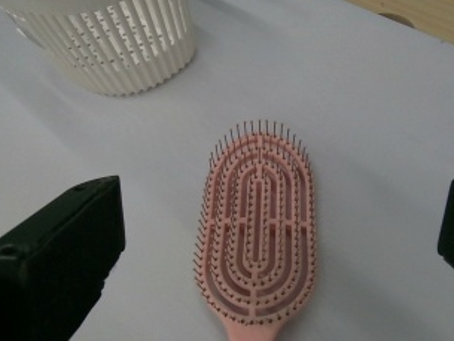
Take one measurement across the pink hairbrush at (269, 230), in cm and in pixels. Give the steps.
Real span ≈ 7.1 cm
Opposite edges: (200, 230), (314, 230)
Span in pixels = 314 - 200 = 114 px
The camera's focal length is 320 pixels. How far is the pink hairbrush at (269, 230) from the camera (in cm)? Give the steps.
Distance = focal length × real span / span in pixels = 320 × 7.1 / 114 = 19.9 cm
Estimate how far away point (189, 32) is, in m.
0.258
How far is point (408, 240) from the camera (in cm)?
19.7
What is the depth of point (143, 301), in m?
0.193
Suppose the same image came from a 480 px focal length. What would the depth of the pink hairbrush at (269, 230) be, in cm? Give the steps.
Distance = focal length × real span / span in pixels = 480 × 7.1 / 114 = 29.9 cm
